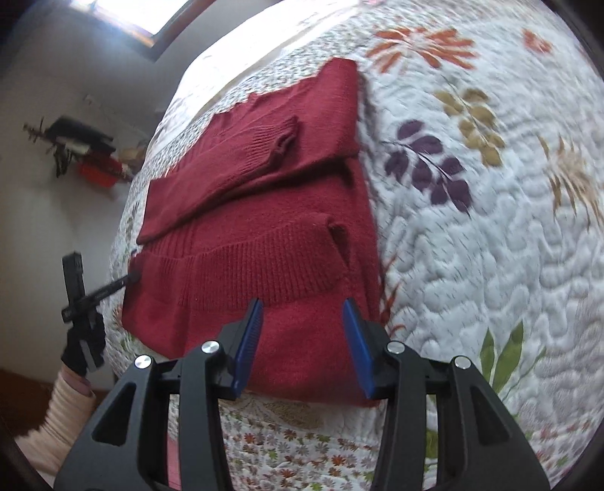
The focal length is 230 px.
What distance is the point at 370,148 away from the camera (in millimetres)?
199

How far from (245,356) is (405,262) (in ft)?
0.381

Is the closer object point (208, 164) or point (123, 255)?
point (208, 164)

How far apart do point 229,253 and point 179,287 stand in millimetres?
112

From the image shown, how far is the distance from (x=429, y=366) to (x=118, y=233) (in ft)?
3.012

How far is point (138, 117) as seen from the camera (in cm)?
180.4

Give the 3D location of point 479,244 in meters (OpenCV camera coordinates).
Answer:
(0.114, -0.003, 0.119)

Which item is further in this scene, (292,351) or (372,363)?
(292,351)

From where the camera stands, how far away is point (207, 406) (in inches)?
1.98

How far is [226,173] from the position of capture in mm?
276

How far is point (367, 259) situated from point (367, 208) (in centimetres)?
4.0

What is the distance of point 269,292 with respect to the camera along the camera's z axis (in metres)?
0.210

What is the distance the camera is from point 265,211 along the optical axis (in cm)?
24.1

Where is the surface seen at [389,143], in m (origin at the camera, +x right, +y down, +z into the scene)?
(0.072, -0.087, 0.170)

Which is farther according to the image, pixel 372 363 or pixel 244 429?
pixel 244 429

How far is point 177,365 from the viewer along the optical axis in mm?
70

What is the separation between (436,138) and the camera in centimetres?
14.4

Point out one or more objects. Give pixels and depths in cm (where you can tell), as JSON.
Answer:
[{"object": "sleeve cuff", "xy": [283, 140], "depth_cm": 23.7}, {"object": "beige sleeve", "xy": [72, 400]}, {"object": "red sweater", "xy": [245, 212], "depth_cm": 25.7}, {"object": "black glove", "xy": [85, 348]}]
